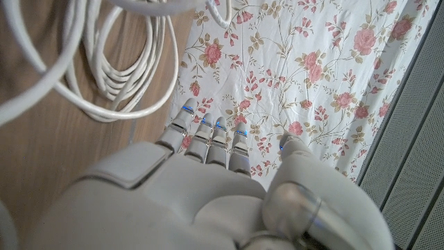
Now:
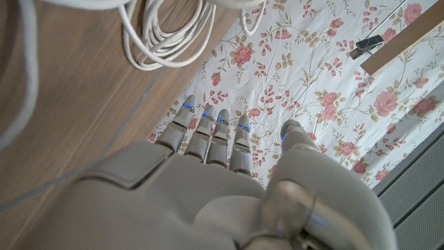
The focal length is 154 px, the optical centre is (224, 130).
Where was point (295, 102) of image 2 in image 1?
[280, 77]
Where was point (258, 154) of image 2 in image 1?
[262, 142]
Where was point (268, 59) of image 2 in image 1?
[238, 47]
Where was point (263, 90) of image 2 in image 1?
[245, 79]
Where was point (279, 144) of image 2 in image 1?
[279, 124]
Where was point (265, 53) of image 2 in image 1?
[233, 43]
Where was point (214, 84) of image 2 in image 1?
[195, 94]
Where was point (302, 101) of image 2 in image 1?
[285, 73]
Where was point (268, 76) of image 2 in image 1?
[244, 63]
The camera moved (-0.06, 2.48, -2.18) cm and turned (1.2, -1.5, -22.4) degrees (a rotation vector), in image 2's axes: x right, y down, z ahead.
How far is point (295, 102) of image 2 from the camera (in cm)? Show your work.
Same point in image 1: (280, 77)
Lens distortion: small
Corrected for the turn = (280, 77) rotated by (-1.2, 1.5, 22.4) degrees = (300, 106)
Shift in x = 300 - 295 = 5 px, too small to triangulate
Depth by eye: about 59.4 cm
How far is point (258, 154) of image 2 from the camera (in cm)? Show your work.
Same point in image 1: (262, 142)
Lens distortion: small
Corrected for the turn = (262, 142) rotated by (-1.2, 1.5, 22.4) degrees = (258, 160)
Shift in y = 160 - 154 = 6 px, too small to triangulate
Depth by eye: about 63.9 cm
